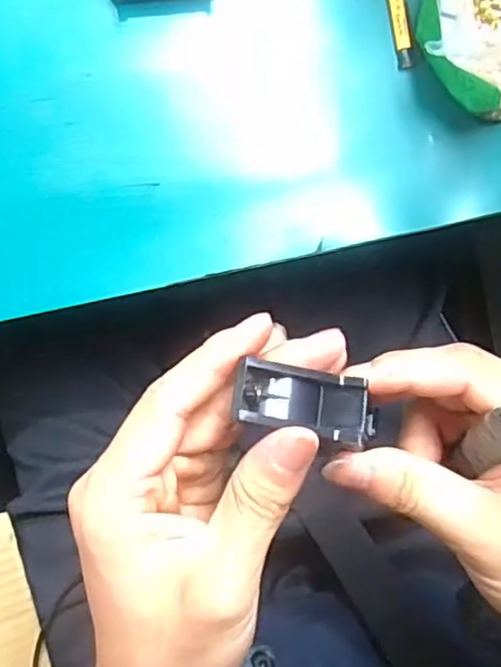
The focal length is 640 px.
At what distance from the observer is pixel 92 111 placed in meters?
0.386

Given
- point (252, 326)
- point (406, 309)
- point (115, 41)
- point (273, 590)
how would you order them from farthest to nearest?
1. point (406, 309)
2. point (273, 590)
3. point (115, 41)
4. point (252, 326)

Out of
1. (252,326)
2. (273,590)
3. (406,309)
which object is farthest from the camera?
(406,309)

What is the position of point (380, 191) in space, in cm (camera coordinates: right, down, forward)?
(8.1, -8.9, 39.3)

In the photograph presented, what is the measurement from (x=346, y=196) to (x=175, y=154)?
0.110m

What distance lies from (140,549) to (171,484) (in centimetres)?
2.3

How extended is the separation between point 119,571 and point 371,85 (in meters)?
0.317

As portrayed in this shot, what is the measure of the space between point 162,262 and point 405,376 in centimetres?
20.9

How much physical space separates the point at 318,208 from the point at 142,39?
0.153m

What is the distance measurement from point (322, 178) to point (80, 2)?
0.188 m

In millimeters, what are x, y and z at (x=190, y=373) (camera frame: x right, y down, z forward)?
(-20, 12, 211)

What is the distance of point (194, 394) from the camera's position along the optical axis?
0.210 metres

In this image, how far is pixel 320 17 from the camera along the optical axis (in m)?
0.392

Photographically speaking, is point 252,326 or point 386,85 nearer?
point 252,326

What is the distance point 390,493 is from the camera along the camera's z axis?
9.11 inches

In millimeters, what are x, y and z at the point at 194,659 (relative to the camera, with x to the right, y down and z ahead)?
(-18, 101, 213)

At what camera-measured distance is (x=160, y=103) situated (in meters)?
0.386

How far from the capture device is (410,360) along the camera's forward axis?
0.229 meters

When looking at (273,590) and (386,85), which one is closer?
(386,85)

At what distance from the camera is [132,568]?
213 millimetres

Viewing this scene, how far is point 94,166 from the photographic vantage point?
0.391m

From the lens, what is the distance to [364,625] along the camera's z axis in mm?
403
